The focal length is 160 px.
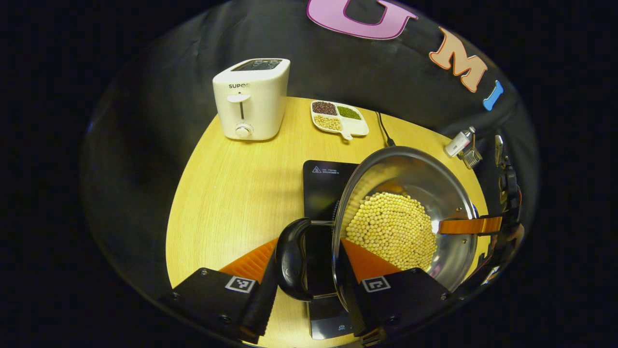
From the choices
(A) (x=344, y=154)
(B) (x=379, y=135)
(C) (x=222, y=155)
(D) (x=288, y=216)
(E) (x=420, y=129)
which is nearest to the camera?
(D) (x=288, y=216)

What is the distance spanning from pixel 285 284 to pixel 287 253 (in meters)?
0.03

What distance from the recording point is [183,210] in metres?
0.21

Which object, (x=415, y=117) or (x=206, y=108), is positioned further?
(x=415, y=117)

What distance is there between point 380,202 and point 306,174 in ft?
0.41

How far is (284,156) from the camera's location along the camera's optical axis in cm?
31.0

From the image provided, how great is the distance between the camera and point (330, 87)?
0.41 m

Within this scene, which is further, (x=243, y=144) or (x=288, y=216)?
(x=243, y=144)

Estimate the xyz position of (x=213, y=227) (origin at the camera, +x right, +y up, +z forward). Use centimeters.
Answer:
(-16.0, -9.4, 20.6)

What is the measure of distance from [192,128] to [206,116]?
7.1 cm

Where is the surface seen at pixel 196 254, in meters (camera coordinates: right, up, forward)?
(-0.187, -0.145, 0.170)

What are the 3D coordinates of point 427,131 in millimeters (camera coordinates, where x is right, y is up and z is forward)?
(523, 229, 514)

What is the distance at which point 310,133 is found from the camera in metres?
0.36

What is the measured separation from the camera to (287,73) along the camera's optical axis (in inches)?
10.33

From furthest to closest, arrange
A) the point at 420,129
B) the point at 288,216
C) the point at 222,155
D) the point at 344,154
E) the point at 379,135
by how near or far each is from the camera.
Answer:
1. the point at 420,129
2. the point at 379,135
3. the point at 344,154
4. the point at 222,155
5. the point at 288,216

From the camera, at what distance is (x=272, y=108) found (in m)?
0.26

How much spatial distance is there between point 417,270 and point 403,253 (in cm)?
14.6

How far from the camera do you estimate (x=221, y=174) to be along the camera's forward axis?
26.3 centimetres

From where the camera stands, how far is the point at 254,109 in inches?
9.71

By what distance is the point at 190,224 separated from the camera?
198mm

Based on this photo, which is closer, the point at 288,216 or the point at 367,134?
the point at 288,216

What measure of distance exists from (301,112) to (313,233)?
36.3 centimetres

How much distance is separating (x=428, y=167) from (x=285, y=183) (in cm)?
25.0
